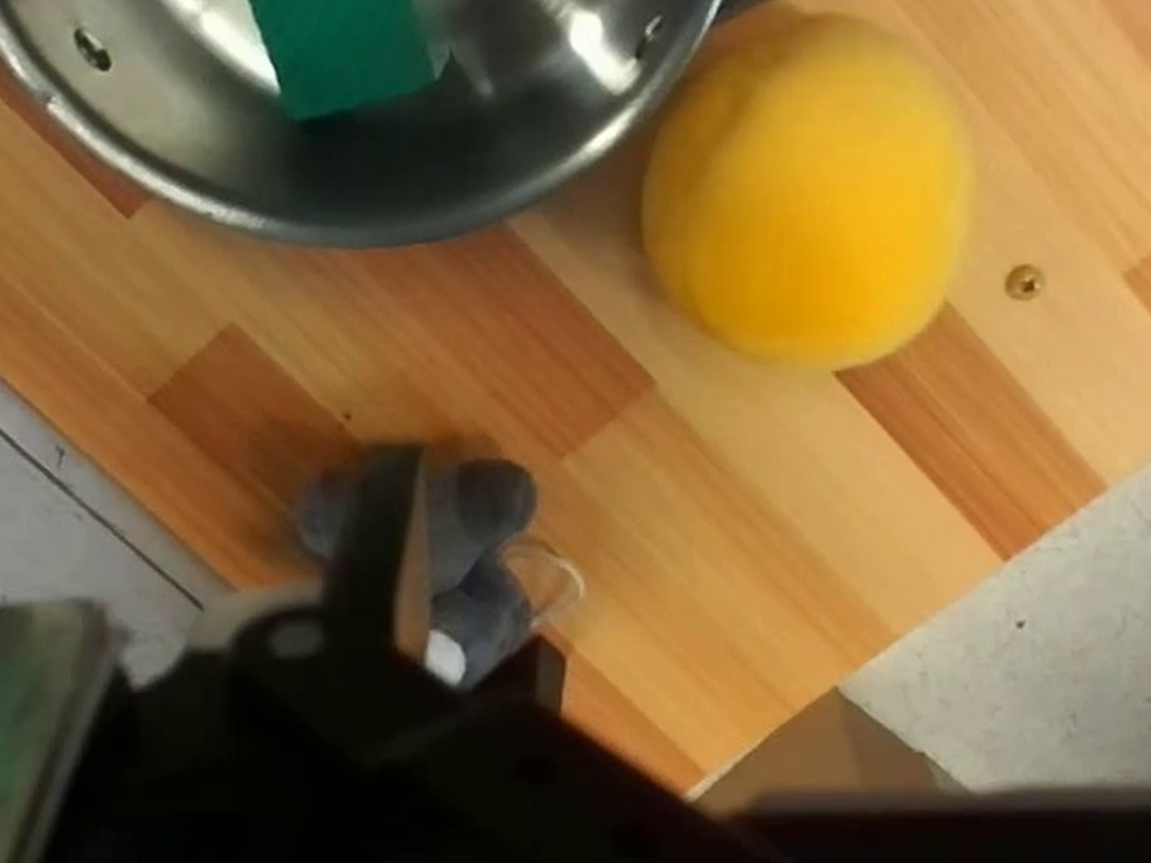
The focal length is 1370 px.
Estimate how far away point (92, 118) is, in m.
0.23
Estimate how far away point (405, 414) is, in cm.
32.3
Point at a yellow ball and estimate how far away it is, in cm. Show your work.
Position in the image: (811, 163)
Opposite edges: (765, 356), (855, 22)
Size in pixels = sqrt((855 - 765)^2 + (356 - 22)^2) = 346 px
True size ≈ 7.2 cm
Distance from the camera = focal length * true size / size in pixels = 1370 * 7.2 / 346 = 28.5 cm
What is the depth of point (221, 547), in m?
0.33
